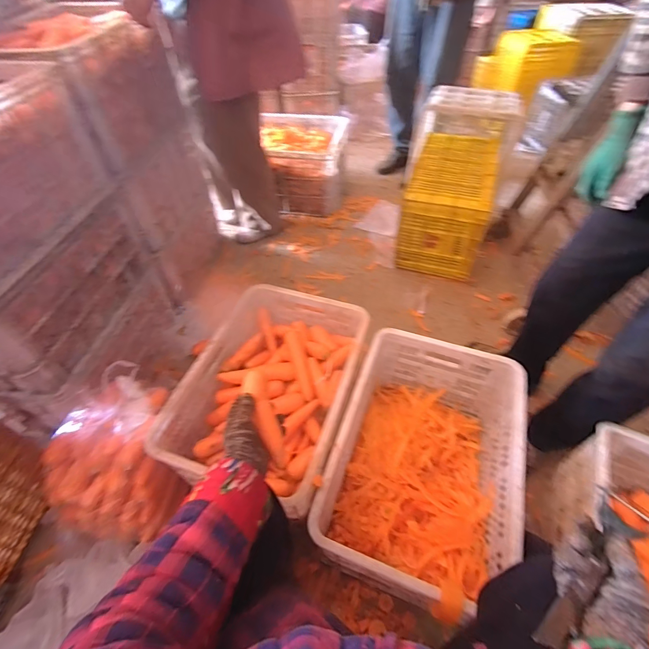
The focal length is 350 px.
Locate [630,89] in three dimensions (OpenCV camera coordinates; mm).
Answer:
(488, -375, 563)

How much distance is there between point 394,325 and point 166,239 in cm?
86.1

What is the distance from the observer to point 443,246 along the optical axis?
1.309 meters

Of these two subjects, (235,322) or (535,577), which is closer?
(535,577)

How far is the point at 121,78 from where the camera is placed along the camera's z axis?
3.137 ft

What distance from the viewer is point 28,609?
2.354ft

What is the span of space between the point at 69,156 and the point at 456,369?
41.44 inches

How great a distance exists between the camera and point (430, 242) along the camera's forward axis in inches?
51.60

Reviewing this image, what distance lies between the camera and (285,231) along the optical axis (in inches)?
67.31

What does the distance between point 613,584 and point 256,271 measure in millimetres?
1352

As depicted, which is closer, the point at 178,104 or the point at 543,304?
the point at 543,304

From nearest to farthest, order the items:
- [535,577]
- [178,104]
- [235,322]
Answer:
[535,577], [235,322], [178,104]

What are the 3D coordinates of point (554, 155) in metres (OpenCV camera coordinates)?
(0.809, -0.594, 1.238)

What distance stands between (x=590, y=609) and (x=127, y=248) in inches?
46.46

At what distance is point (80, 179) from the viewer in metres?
0.827

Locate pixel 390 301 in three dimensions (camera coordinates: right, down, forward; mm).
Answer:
(252, -89, 1353)

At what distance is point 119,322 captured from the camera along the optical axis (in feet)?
3.230

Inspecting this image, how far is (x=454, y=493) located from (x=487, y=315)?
73.0 centimetres

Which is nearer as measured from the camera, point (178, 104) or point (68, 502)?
point (68, 502)

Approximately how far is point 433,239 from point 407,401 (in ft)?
2.114

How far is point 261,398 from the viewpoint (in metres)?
0.562

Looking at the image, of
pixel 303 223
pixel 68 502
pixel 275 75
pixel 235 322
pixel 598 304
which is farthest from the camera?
pixel 303 223

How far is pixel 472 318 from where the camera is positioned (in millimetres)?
1316
